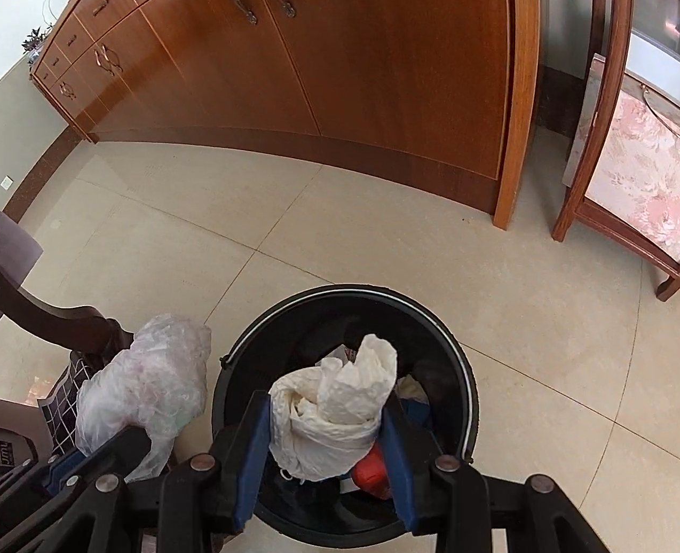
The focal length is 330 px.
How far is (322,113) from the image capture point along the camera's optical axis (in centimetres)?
61.5

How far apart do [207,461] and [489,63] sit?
49.5cm

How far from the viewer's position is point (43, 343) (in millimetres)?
795

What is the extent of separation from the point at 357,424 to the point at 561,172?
2.652ft

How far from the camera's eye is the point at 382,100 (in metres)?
0.510

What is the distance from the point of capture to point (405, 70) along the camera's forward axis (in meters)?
0.430

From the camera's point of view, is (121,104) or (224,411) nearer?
(224,411)

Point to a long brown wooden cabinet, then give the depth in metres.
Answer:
[319,54], 0.477 metres

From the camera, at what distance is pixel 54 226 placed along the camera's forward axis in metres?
1.200

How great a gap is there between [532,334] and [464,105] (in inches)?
15.01

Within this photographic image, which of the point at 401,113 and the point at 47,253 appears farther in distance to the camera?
the point at 47,253

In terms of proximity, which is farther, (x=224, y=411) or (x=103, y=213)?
(x=103, y=213)

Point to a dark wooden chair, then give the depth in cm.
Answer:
[68,321], 46.7 cm

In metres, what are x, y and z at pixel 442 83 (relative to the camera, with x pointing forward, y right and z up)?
(0.415, 0.155, 0.293)

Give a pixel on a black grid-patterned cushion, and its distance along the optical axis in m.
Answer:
(63, 402), 0.477 m

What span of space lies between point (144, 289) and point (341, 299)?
65.5 cm

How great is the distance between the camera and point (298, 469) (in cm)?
10.3

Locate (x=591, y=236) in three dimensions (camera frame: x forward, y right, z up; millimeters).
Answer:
(531, 521, 99)

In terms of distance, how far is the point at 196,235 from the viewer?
78.2 cm

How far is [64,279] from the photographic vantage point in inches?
35.83
